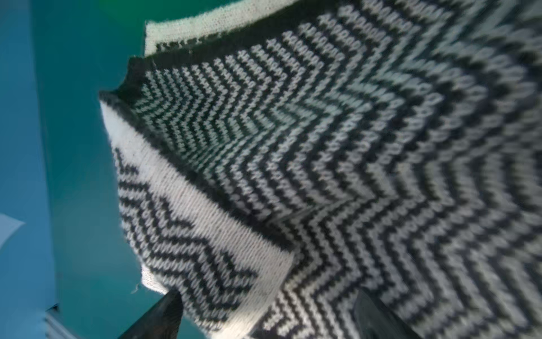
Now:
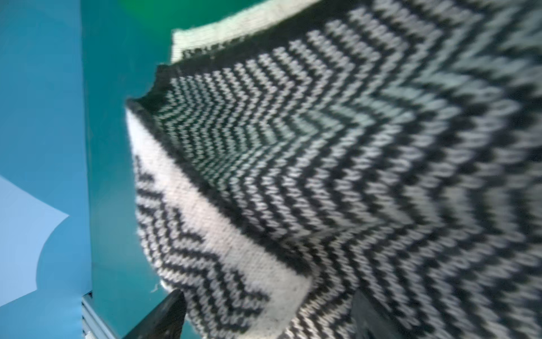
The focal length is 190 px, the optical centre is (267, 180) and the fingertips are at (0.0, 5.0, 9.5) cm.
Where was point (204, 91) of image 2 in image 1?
[182, 85]
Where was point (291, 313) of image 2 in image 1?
[277, 288]
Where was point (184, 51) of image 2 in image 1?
[158, 44]
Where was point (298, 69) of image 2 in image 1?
[274, 66]
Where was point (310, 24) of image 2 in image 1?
[284, 24]
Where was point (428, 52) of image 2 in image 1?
[382, 55]
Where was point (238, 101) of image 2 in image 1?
[218, 95]
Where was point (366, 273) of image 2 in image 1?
[340, 245]
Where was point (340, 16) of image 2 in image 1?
[310, 19]
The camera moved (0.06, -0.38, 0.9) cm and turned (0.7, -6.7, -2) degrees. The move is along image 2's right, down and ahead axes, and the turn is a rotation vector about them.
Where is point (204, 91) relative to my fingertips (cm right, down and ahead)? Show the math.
Match in image 1: (182, 85)
Lens distortion: small
With the camera's turn undone = (182, 85) rotated by (-0.7, 6.7, 2) degrees = (211, 89)
Shift in x = 211 - 204 = 7 px, too small to triangulate
Estimated depth ≈ 14.8 cm
Right of the camera ≈ -4.9 cm
Down from the camera ≈ -6.5 cm
From the fingertips = (right, down, depth) - fingertips = (-4.9, -6.5, 14.8) - (0.0, 5.0, 9.5) = (-4.9, -11.5, 5.3) cm
Is that point where the fingertips would close? no
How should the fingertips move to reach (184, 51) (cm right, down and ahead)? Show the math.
Match in image 1: (158, 44)
Lens distortion: small
With the camera's turn undone = (158, 44) rotated by (-0.7, 6.7, 2) degrees = (191, 52)
Shift in x = 191 - 184 = 7 px, too small to triangulate
Estimated depth ≈ 16.7 cm
Right of the camera ≈ -7.4 cm
Down from the camera ≈ -10.7 cm
From the fingertips = (right, down, depth) - fingertips = (-7.4, -10.7, 16.7) - (0.0, 5.0, 9.5) = (-7.4, -15.7, 7.2) cm
Is that point where the fingertips would close? no
